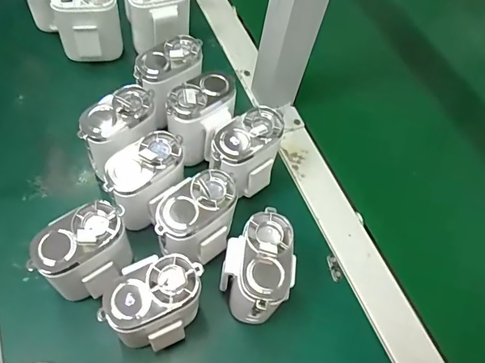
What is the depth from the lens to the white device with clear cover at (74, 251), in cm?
33.8
